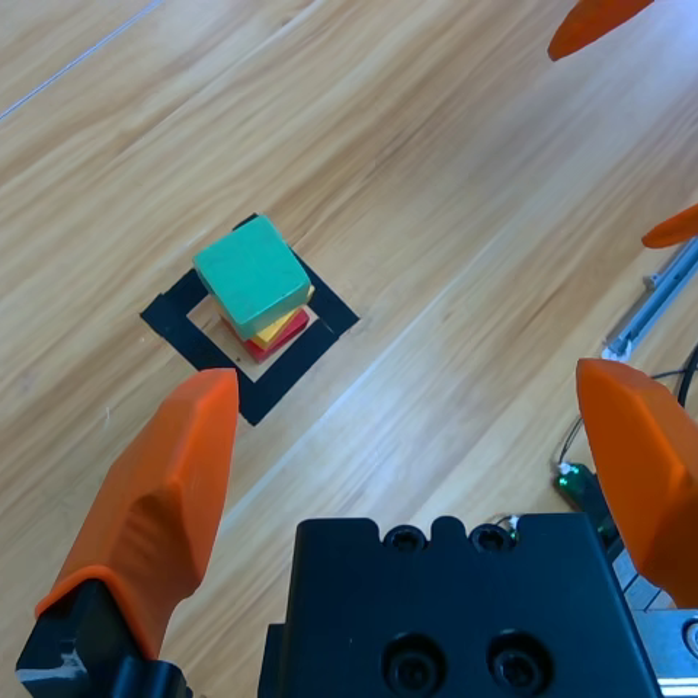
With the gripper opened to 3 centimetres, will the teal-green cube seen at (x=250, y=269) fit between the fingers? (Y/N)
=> N
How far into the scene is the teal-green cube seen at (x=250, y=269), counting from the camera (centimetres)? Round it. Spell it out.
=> twenty-nine centimetres
